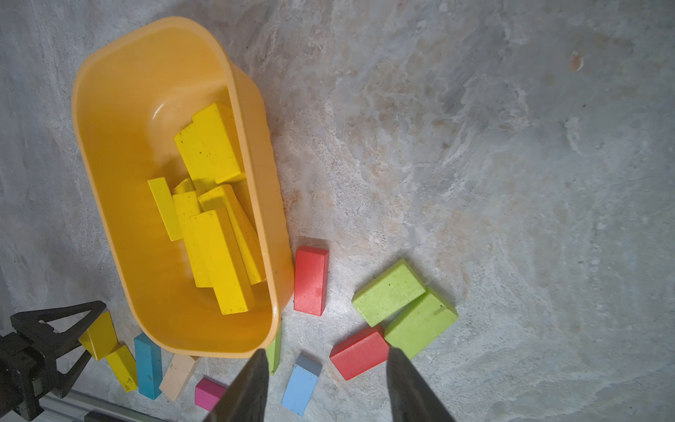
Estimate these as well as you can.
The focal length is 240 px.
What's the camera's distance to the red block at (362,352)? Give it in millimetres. Approximately 228 mm.
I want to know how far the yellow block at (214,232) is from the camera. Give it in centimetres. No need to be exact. Close to 21 cm.
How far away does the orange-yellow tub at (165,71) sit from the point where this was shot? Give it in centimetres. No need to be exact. Roughly 21 cm from the viewpoint.
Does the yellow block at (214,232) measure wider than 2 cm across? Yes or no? Yes
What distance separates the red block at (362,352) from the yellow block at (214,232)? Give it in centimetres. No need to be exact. Looks like 17 cm.
